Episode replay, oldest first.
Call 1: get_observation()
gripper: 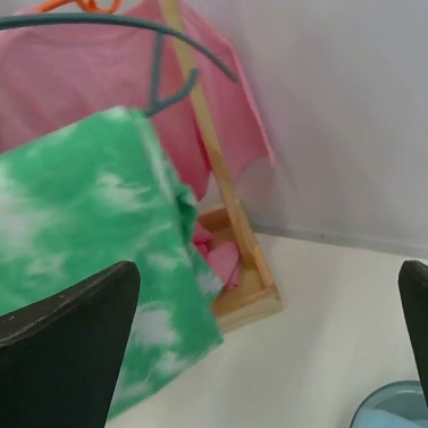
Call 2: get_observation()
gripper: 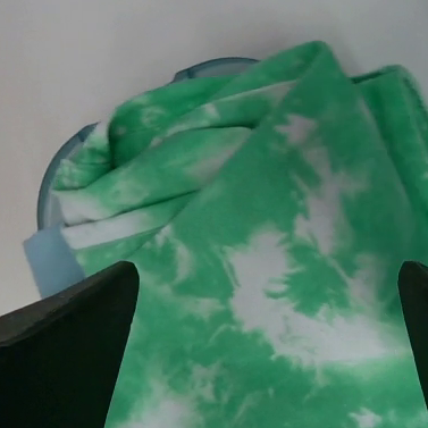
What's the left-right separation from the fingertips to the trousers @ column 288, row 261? 1.0 cm right.
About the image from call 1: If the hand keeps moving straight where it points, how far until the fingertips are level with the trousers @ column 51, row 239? 9.8 cm.
